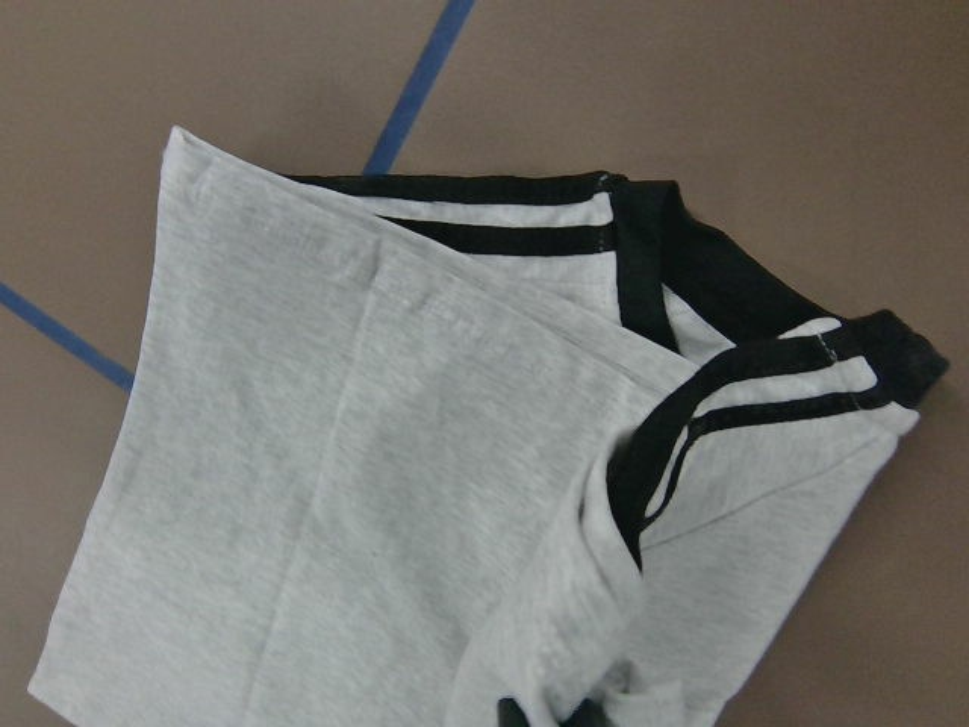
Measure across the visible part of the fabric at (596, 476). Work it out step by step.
Actual span ≈ 31.8 cm
Edges: (124, 426), (852, 503)
Span in pixels = √((852 - 124)² + (503 - 426)²) = 732 px
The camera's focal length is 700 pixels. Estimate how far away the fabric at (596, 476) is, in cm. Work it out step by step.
Distance = focal length × actual span / span in pixels = 700 × 31.8 / 732 = 30.4 cm
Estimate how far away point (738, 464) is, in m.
0.25
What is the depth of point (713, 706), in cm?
27.9
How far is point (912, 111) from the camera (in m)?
0.24
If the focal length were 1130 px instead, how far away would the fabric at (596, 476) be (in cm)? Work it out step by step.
Distance = focal length × actual span / span in pixels = 1130 × 31.8 / 732 = 49.1 cm
